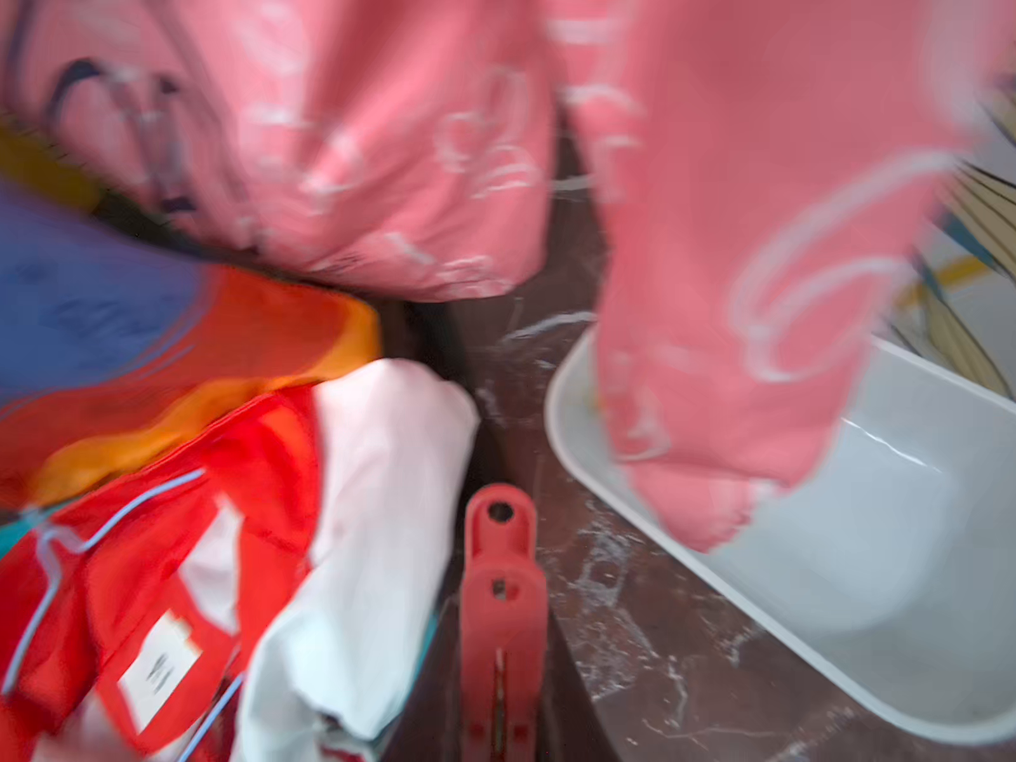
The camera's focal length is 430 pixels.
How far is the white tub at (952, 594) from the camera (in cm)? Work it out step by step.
Real size ≈ 16.5 cm
Opposite edges: (743, 612), (937, 366)
Size in pixels = √((937 - 743)² + (612 - 366)²) = 313 px
Distance = focal length × real size / size in pixels = 430 × 16.5 / 313 = 22.7 cm
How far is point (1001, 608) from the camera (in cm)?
20.5
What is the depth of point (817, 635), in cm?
24.6
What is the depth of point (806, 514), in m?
0.271
